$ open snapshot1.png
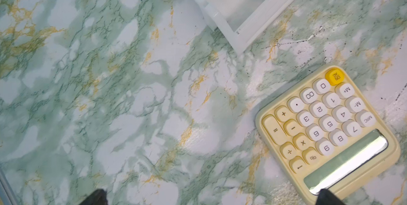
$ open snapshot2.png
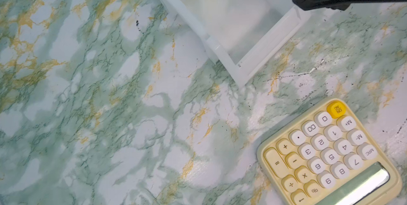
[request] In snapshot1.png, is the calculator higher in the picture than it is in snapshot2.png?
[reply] Yes
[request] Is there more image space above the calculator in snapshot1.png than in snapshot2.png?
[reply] No
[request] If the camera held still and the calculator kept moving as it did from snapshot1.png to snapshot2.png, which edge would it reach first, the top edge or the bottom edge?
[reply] The bottom edge
